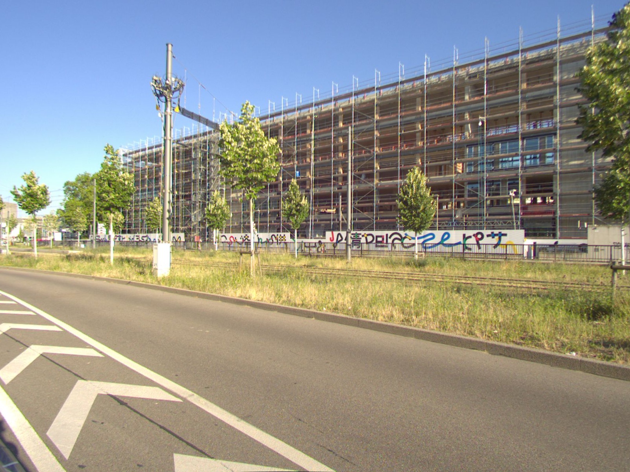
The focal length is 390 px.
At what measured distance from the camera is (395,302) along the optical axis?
8547 millimetres

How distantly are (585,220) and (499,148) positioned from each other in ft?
33.8

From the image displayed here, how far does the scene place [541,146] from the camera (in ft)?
130

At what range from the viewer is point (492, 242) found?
35.6m

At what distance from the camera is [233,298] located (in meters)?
8.89

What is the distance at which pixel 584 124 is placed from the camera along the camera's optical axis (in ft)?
27.1

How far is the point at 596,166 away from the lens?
3738cm

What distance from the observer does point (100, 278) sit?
45.7 ft

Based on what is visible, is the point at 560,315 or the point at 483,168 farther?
the point at 483,168

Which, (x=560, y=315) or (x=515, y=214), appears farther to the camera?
(x=515, y=214)

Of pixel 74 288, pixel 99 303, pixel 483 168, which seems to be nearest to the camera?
pixel 99 303

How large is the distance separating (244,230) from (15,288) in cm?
5130

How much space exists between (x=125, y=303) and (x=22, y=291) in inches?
183

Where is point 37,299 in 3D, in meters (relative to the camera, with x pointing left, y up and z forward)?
(7.22, -1.60, 9.78)

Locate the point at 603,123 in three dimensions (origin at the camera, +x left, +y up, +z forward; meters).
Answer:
(-5.13, 1.96, 7.35)

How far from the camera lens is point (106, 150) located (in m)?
19.4

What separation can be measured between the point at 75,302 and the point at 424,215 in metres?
20.5

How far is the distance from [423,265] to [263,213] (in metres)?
38.4

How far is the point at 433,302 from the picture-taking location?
921 centimetres

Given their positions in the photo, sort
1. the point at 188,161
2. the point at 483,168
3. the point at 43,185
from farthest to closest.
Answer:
the point at 188,161 > the point at 483,168 > the point at 43,185

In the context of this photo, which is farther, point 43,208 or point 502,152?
point 502,152

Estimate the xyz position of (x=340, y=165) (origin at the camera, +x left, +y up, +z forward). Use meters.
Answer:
(-3.28, 9.34, 53.32)

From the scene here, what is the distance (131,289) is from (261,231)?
163 ft
